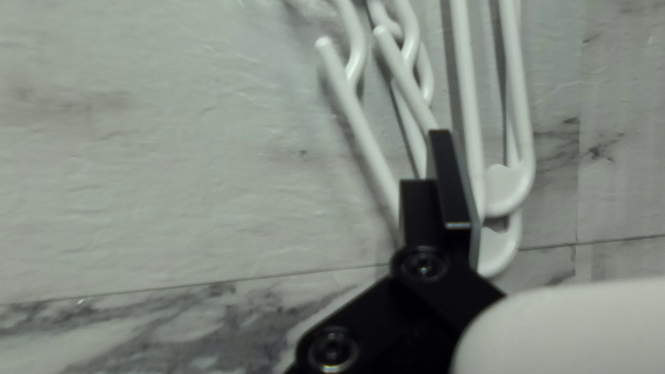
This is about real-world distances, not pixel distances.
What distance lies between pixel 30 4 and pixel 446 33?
12.5cm

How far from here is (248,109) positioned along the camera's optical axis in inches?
6.75

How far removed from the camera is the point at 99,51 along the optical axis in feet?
0.498

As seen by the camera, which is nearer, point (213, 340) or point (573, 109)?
point (213, 340)

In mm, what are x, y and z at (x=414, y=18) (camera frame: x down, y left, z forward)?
(-55, -27, 189)

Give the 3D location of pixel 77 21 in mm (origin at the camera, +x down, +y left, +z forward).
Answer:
(-41, 63, 149)

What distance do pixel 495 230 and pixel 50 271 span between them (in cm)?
14.4

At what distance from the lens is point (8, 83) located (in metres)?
0.144

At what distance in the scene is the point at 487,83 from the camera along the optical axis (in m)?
0.211

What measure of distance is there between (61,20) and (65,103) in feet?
0.066

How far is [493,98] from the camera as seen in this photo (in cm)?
21.3

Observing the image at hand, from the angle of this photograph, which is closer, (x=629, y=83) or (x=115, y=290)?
(x=115, y=290)

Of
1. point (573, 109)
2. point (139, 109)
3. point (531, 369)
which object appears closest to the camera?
point (531, 369)

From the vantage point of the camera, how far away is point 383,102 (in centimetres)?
19.1

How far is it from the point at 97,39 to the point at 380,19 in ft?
0.276

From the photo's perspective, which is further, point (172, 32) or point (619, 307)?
point (172, 32)

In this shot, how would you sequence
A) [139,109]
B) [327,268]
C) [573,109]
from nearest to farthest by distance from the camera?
[139,109] < [327,268] < [573,109]

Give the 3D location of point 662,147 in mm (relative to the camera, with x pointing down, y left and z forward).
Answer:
(-18, -153, 262)

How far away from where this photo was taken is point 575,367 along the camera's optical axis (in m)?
0.066

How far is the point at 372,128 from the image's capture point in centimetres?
19.1

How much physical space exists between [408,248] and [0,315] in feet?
0.346

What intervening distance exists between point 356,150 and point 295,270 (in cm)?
4.2

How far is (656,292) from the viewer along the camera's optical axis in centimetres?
7.3
